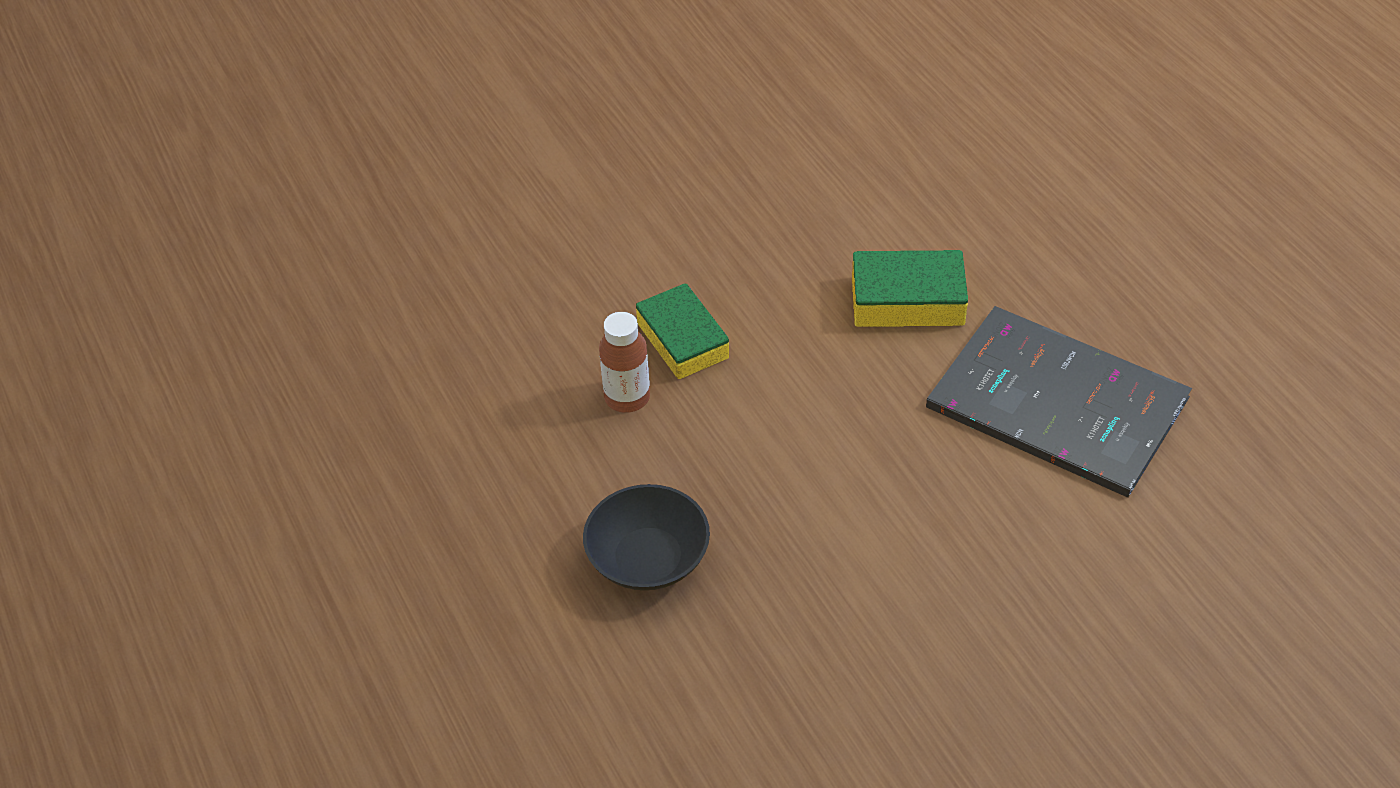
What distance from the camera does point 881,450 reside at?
161.0cm

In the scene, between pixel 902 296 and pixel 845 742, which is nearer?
pixel 845 742

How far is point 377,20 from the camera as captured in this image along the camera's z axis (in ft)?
6.719

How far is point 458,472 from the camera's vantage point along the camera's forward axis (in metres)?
1.608

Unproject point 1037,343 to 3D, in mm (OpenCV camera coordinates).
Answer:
(318, -48, 1673)

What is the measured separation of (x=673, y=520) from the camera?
5.092ft

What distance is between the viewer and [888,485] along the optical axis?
1.584 metres

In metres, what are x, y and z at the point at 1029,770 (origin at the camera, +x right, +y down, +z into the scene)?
(0.259, 0.296, 1.395)

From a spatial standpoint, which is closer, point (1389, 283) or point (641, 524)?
point (641, 524)

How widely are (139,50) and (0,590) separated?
0.744 metres

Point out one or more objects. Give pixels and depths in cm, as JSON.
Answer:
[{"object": "sponge", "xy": [909, 288], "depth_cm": 169.2}, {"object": "book", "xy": [1060, 400], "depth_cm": 162.7}]

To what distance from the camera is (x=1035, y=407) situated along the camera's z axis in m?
1.622

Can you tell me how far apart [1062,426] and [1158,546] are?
0.143 metres

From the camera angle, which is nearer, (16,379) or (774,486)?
(774,486)

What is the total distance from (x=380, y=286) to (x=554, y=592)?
418 mm

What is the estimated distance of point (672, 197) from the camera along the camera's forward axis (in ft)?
6.030

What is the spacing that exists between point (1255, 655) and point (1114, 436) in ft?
0.787

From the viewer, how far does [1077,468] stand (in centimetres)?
157.9
